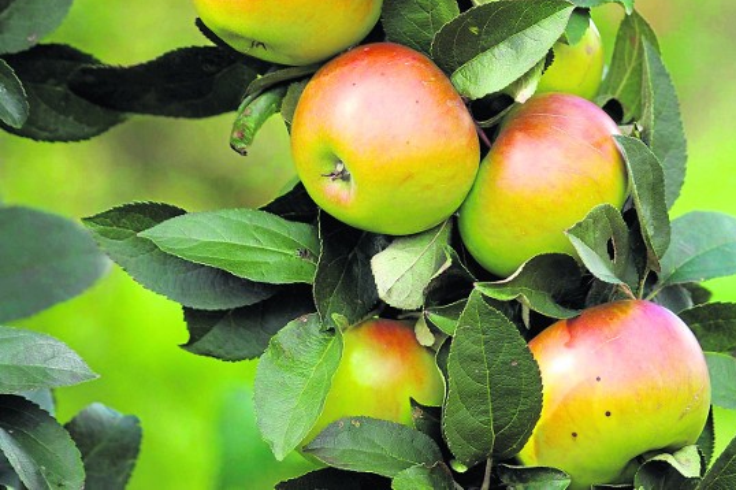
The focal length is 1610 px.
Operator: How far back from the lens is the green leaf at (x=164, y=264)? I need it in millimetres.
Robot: 598 millimeters
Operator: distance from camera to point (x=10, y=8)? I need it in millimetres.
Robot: 688 millimeters
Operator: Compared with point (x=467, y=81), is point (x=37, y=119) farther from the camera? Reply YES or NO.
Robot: YES
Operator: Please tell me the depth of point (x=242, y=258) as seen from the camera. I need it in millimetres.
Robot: 579 millimeters
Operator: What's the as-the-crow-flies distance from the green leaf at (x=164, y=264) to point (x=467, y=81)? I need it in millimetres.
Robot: 132 millimeters
